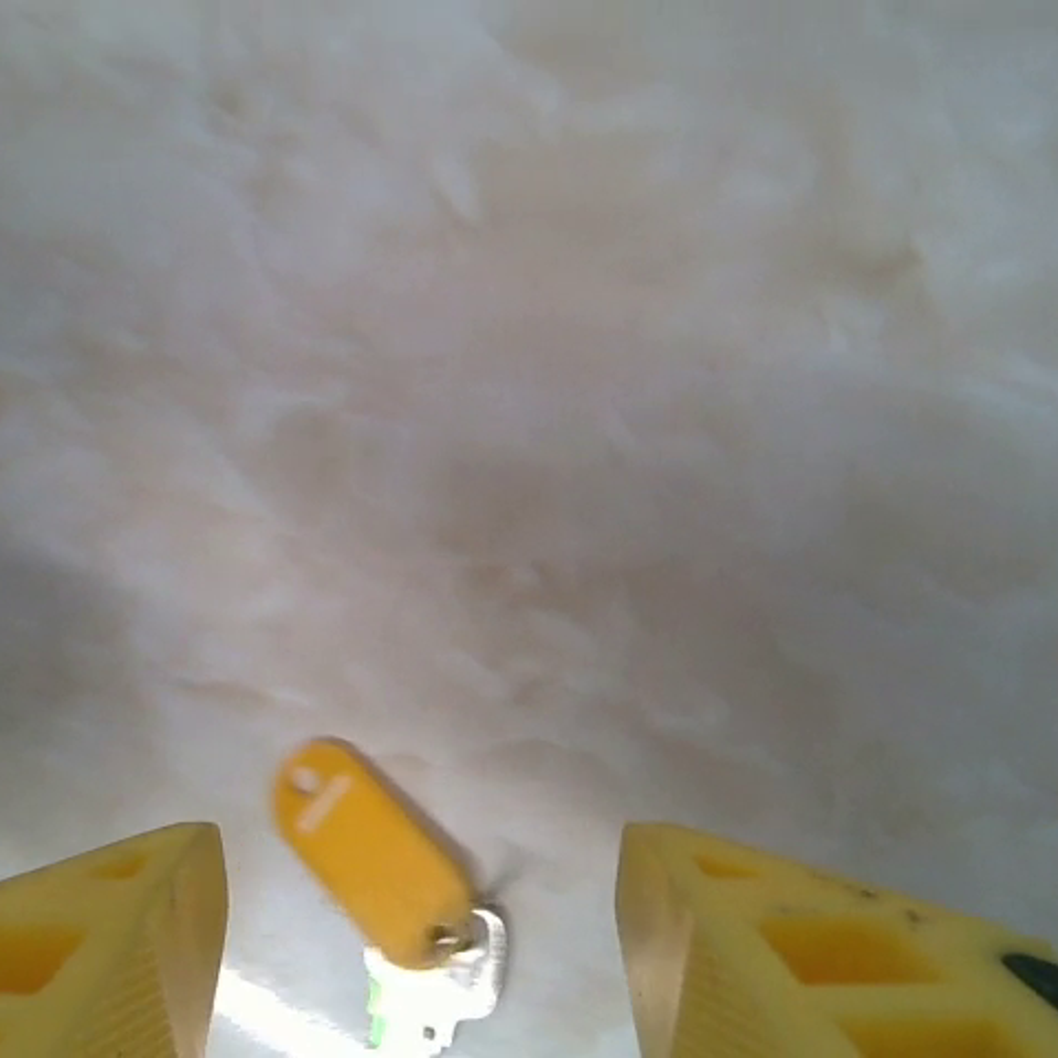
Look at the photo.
[request] How far from the camera would you say the yellow-tagged key at x=375, y=858 is?
[reply] ~165 mm
[request] The yellow-tagged key at x=375, y=858: how wide?
[reply] ~21 mm
[request] I'm curious how long the yellow-tagged key at x=375, y=858 is.
[reply] ~45 mm
[request] How far does the silver key at x=419, y=1008 sit from the yellow-tagged key at x=375, y=858?
[reply] ~28 mm
